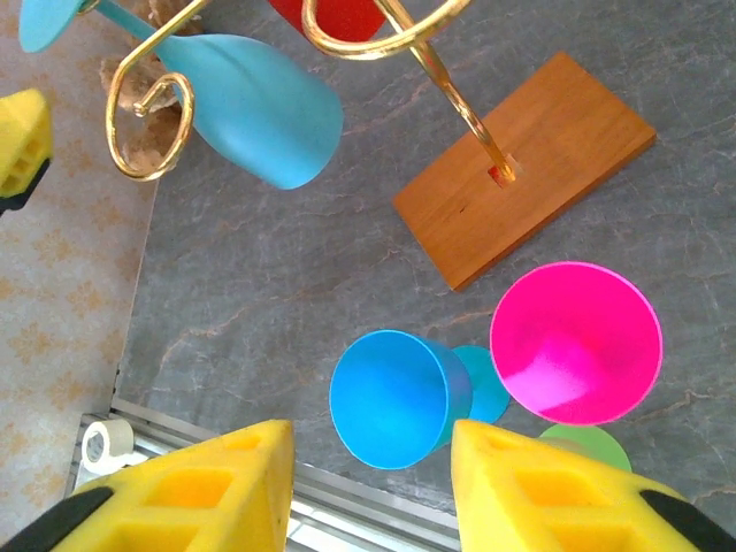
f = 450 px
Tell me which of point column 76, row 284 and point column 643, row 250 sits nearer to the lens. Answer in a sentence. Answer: I'd say point column 643, row 250.
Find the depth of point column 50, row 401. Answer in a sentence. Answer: I'd say 67.5 cm.
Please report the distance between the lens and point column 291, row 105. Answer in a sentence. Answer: I'd say 27.7 cm.
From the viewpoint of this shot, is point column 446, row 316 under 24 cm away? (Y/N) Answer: N
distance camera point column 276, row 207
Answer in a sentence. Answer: I'd say 58.3 cm.
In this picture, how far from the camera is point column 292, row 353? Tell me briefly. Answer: About 52.7 cm from the camera.
